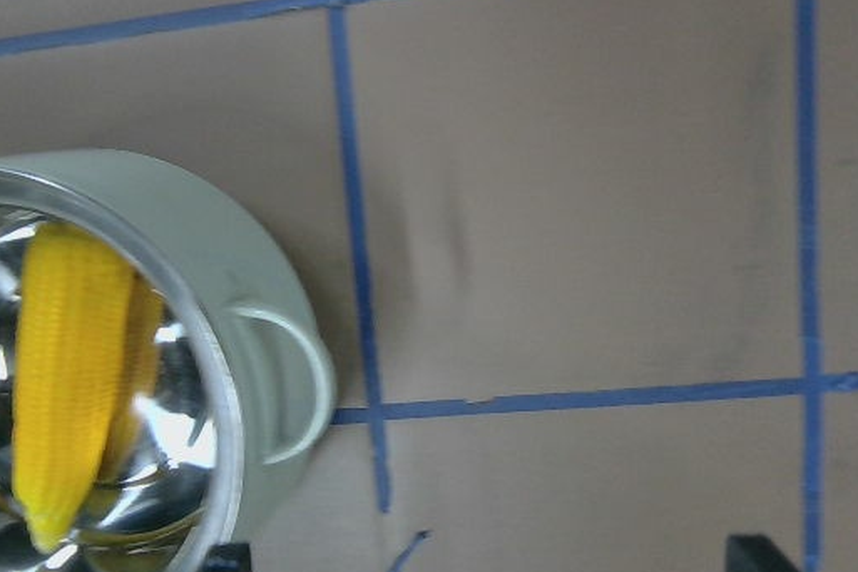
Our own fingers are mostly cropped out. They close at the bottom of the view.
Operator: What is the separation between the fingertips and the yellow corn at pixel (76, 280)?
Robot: 28.2 cm
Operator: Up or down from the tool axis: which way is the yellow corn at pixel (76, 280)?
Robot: up
